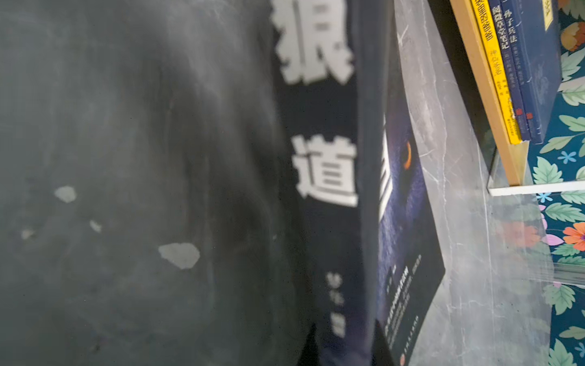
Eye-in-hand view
How far is the spot at (x=68, y=184) from me, looking through this camera? Measure in millimetres. Answer in JSON. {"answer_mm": 92}
How far from the camera would you say the spot at (x=571, y=99) is? Measure in millimetres. Answer in JSON. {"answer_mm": 393}
Which one is closer up, the spot at (x=503, y=316) or the spot at (x=117, y=12)? Answer in JSON. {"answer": "spot at (x=117, y=12)"}
So how far is the spot at (x=68, y=184) from the spot at (x=175, y=129)? Measure in millimetres. Answer in JSON. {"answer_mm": 34}
Compute the depth of the spot at (x=426, y=269) in camera coordinates. Measure in millimetres. Answer in JSON. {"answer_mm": 197}
Taking depth into account, what's the distance between the spot at (x=503, y=316) and the spot at (x=426, y=269)? Measure in millimetres. Answer in JSON. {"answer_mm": 226}
How far is the spot at (x=175, y=129) from where the picture was taken? Measure in millimetres. Answer in JSON. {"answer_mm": 109}
Let me know the depth of the spot at (x=507, y=325). Measure in millimetres. Answer in JSON. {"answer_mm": 320}
